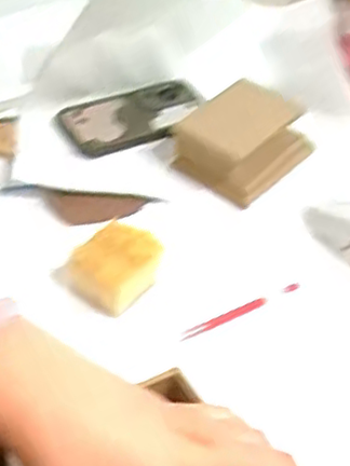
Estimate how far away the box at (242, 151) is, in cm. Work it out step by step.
Opposite edges: (194, 181), (291, 101)
Actual size across the view: about 13.1 cm
Size in the image = sqrt((291 - 194)^2 + (181 - 101)^2) = 126 px
Focal length: about 690 px
Distance from the camera = focal length * actual size / size in the image = 690 * 13.1 / 126 = 71.7 cm
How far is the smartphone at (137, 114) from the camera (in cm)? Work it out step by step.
Opposite edges: (62, 134), (202, 98)
Actual size across the view: about 16.0 cm
Size in the image = sqrt((202 - 62)^2 + (134 - 98)^2) = 145 px
Distance from the camera = focal length * actual size / size in the image = 690 * 16.0 / 145 = 76.1 cm
